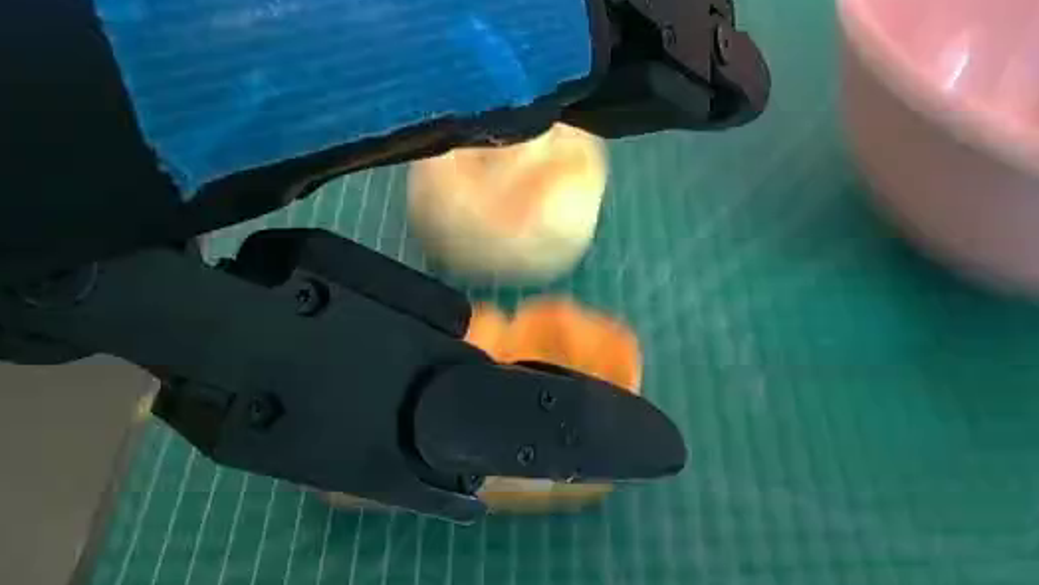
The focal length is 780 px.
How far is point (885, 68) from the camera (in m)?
0.256
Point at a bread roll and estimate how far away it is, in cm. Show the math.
Pixel: (508, 213)
Edge pixels: (416, 237), (603, 190)
Size in the image = √((603 − 416)² + (237 − 190)²) = 193 px
Real size ≈ 7.4 cm
Distance from the camera = focal length × real size / size in the image = 780 × 7.4 / 193 = 29.9 cm
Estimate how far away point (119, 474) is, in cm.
24.9
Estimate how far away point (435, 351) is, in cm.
9.8
